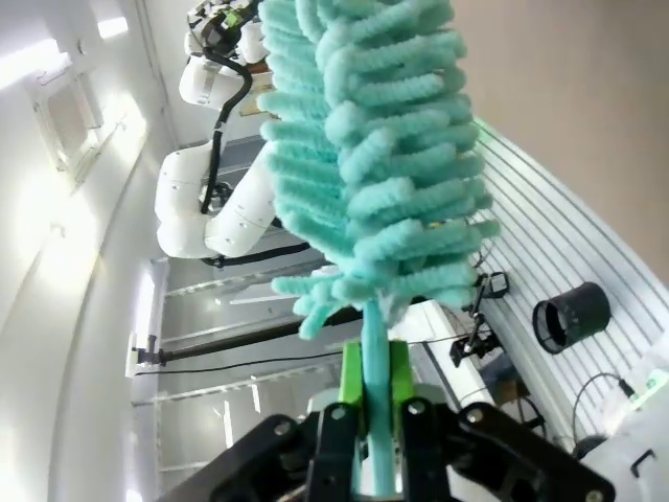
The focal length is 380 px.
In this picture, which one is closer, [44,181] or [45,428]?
[45,428]

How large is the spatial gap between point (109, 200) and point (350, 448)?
11.081ft

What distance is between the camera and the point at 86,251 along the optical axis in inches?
93.10

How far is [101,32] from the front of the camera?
2808 mm

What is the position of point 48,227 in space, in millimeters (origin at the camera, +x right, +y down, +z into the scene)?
(-1731, -210, 1930)

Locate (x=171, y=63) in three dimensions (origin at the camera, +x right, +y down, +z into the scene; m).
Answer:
(-2.247, -2.894, 4.738)

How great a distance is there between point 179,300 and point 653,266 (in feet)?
11.670

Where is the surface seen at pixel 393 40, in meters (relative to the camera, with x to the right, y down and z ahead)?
(0.022, -0.070, 0.106)

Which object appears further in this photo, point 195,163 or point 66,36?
point 66,36

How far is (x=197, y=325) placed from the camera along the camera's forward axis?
124.61 inches

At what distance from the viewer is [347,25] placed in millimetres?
102

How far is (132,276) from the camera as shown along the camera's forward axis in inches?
121.61

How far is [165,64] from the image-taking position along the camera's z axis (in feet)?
15.465

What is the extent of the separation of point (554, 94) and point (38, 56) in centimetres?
292.6

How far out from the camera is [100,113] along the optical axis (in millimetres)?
2767

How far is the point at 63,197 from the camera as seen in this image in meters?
2.140

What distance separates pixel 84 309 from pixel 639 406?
2.742 meters

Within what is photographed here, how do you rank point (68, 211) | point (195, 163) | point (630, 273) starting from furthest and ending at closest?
1. point (68, 211)
2. point (195, 163)
3. point (630, 273)

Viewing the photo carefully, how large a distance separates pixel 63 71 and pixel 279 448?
10.540 ft

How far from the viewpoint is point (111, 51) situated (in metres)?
3.071

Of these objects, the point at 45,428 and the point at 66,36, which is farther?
the point at 66,36

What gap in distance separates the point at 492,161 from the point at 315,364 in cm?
230.2

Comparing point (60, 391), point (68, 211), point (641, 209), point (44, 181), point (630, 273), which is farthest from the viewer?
point (68, 211)
